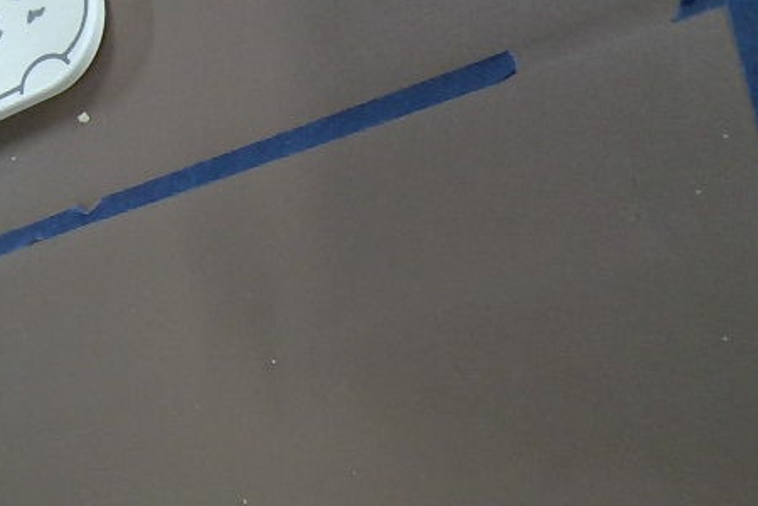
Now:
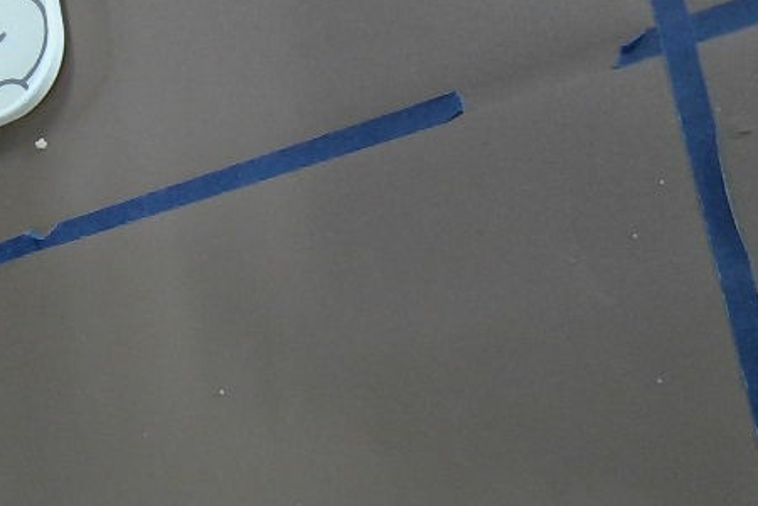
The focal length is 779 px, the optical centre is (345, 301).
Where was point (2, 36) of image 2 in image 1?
[41, 10]
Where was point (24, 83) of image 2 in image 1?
[65, 57]
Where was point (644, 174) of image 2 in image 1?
[706, 129]
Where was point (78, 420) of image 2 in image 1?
[128, 393]
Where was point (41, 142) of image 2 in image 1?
[83, 116]
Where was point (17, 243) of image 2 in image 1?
[62, 219]
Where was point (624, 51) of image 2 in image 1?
[683, 3]
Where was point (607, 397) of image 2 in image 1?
[670, 356]
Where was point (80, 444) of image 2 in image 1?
[130, 417]
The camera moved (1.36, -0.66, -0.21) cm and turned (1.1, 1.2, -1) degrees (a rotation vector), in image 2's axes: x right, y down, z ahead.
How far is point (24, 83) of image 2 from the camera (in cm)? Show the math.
In image 1: (65, 57)
Lens distortion: small
Without the rotation = (65, 57) rotated by (-1.1, -1.2, 1) degrees = (52, 67)
Parallax in x = 52 - 24 = 28 px
Pixels from centre = 52 - 345 = -293 px
Depth = (focal length × move right - pixels from centre × move ahead) / parallax = (779 × 1.36 - (-293) × (-0.21)) / 28 = (1059.44 - 61.53) / 28 = 997.91 / 28 = 35.6 cm
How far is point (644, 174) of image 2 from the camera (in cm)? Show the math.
In image 1: (706, 129)
Lens distortion: small
Without the rotation = (706, 129) rotated by (-1.1, -1.2, 1) degrees = (688, 152)
Parallax in x = 688 - 644 = 44 px
Pixels from centre = 688 - 345 = 343 px
Depth = (focal length × move right - pixels from centre × move ahead) / parallax = (779 × 1.36 - 343 × (-0.21)) / 44 = (1059.44 - (-72.03)) / 44 = 1131.47 / 44 = 25.7 cm
